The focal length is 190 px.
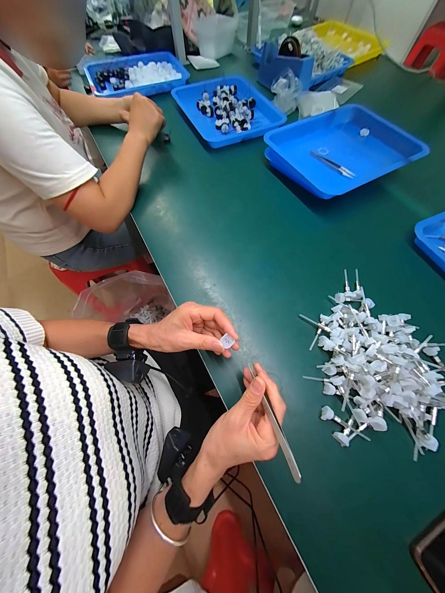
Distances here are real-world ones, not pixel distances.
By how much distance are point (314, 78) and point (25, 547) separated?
1.183 metres

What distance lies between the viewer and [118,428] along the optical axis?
238 millimetres

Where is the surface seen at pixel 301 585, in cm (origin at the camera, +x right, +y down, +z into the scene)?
(14.8, 53.8, 36.1)

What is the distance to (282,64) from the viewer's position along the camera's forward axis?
641 mm

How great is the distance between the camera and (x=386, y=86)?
0.795 metres

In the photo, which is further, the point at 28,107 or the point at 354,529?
the point at 28,107

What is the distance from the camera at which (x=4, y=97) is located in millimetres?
276

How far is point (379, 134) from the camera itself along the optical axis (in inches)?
20.56

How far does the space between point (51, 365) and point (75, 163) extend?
1.168 feet

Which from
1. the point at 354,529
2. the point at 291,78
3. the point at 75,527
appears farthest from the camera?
the point at 291,78

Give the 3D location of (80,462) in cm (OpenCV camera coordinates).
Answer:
(-13.7, 16.2, 18.8)

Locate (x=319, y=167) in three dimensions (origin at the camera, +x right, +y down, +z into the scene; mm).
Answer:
(243, -325, 487)

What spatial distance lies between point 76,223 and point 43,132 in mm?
245

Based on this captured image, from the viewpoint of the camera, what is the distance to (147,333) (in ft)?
0.901

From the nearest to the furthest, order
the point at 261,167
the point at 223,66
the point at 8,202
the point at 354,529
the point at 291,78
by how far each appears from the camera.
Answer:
the point at 354,529, the point at 8,202, the point at 261,167, the point at 291,78, the point at 223,66

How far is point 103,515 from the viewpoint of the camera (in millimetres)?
182

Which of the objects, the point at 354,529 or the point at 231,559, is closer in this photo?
the point at 354,529

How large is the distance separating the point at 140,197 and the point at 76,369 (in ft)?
1.368

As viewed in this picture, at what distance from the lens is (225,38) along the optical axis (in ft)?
2.474

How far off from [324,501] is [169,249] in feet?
1.636

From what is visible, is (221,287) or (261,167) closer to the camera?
(221,287)

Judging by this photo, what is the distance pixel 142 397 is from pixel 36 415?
15.6 centimetres

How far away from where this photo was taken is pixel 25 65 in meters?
0.390
